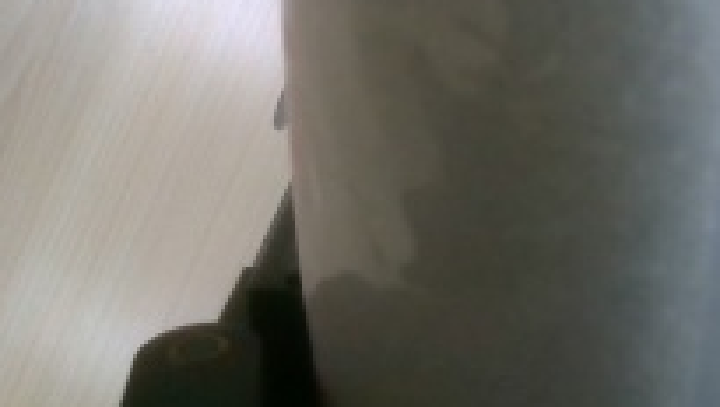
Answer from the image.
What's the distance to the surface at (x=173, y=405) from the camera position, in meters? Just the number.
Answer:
0.069
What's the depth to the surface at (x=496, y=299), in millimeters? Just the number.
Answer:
60
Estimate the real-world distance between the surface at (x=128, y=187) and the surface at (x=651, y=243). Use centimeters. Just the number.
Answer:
32.8
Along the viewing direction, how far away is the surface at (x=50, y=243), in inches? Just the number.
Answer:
12.5
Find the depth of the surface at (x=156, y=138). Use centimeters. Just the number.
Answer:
35.9
